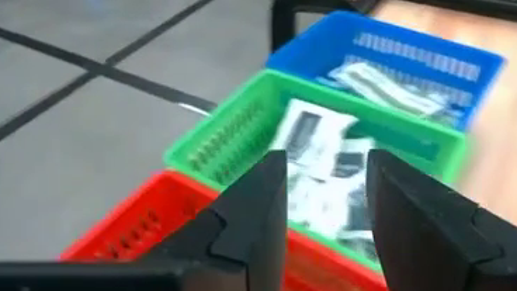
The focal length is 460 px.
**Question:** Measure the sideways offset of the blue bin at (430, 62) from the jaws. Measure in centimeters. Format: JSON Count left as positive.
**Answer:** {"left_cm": -10.8}

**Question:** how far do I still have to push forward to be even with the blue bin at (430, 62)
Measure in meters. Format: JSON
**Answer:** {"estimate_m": 0.272}

